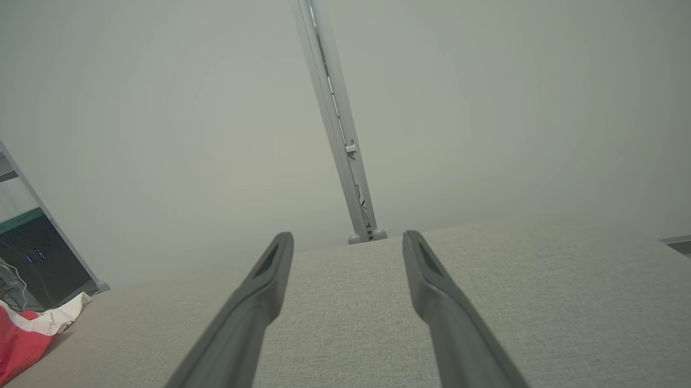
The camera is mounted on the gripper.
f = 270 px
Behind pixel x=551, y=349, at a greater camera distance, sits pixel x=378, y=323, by 2.6 inches.
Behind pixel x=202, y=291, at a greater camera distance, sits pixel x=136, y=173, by 13.2 inches.
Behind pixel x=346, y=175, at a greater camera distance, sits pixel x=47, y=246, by 22.5 inches.
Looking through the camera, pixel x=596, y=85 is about 23.0 inches away.
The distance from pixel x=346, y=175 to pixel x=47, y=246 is 65.2 inches.
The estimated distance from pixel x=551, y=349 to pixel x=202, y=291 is 18.7 inches.
